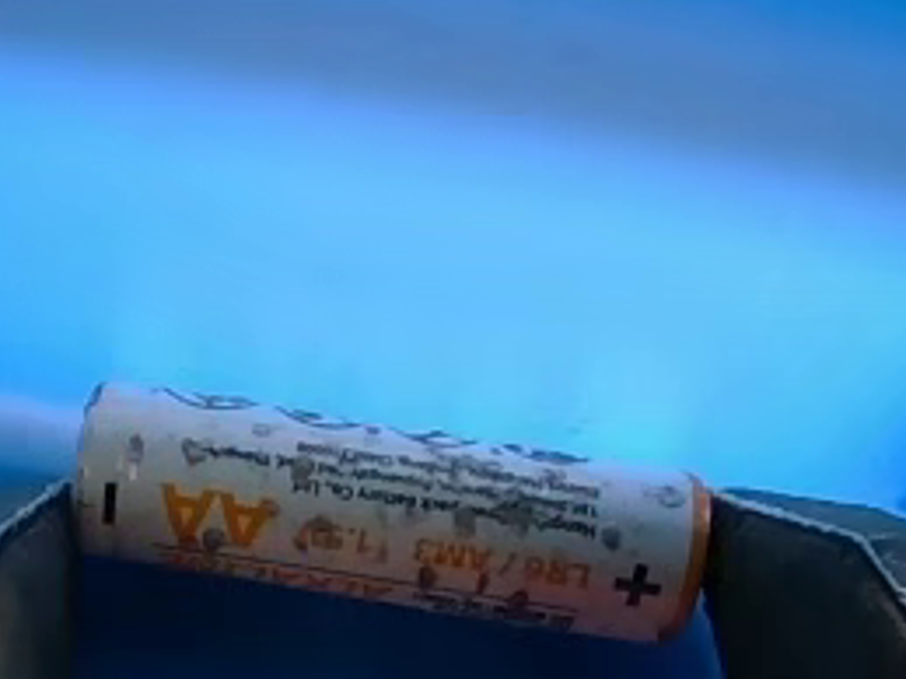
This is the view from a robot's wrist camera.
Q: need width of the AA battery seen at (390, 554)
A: 12 millimeters
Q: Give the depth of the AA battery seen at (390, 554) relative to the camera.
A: 100 millimeters
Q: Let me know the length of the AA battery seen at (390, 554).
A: 46 millimeters
